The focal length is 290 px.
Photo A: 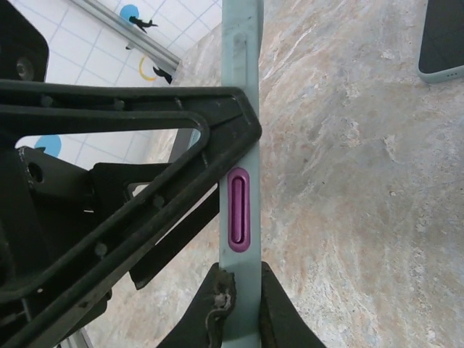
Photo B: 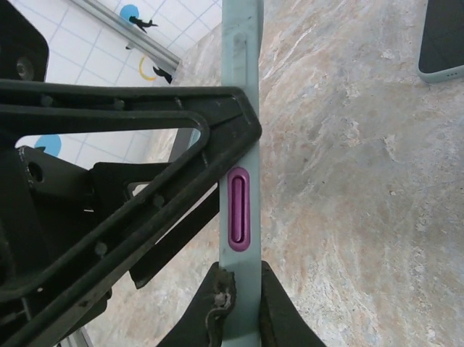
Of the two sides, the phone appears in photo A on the right.
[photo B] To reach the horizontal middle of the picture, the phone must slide left.
